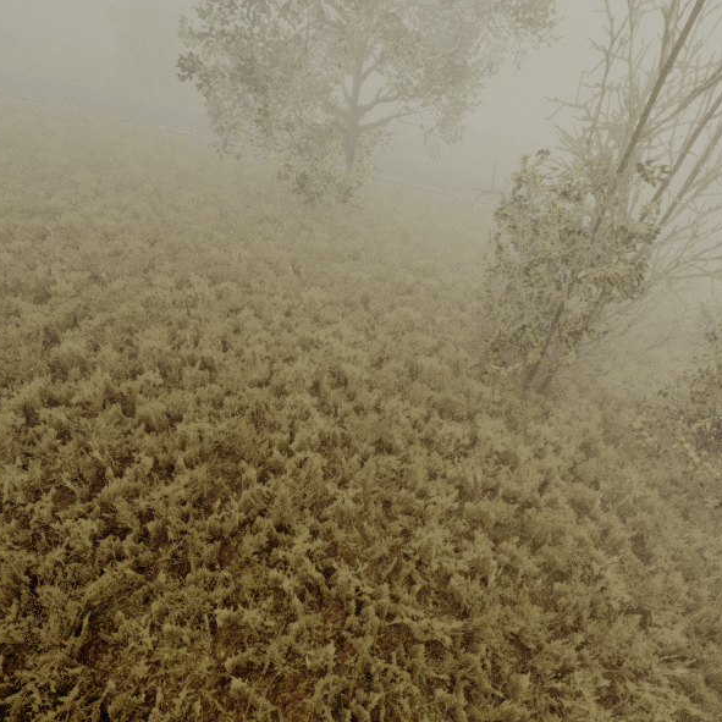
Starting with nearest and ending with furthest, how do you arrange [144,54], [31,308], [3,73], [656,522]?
[656,522], [31,308], [3,73], [144,54]

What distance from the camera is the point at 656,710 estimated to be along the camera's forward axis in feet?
13.5

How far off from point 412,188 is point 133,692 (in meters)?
19.8

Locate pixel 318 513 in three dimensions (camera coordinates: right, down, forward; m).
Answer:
(-0.59, 2.10, 5.37)

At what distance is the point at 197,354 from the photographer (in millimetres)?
7085

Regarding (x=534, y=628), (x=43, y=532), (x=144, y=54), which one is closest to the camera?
(x=534, y=628)

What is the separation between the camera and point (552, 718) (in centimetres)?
357

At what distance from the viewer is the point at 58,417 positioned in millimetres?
5493

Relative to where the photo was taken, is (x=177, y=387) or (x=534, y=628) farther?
(x=177, y=387)

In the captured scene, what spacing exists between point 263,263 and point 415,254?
15.8ft

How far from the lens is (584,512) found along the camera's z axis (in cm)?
621

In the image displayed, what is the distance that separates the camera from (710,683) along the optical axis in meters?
4.59

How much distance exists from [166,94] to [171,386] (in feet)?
109

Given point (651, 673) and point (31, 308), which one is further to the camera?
point (31, 308)

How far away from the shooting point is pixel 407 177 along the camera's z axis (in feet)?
70.1

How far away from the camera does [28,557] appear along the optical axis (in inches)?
151

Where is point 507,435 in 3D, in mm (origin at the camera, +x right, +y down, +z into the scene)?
(2497, 1271, 6715)

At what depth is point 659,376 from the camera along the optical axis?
930cm

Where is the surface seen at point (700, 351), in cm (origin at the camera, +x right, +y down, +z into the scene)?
(539, -16, 630)

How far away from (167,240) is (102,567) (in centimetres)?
833

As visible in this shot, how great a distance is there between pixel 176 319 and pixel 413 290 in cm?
648

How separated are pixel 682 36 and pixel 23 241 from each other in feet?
40.8

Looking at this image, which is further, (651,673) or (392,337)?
(392,337)
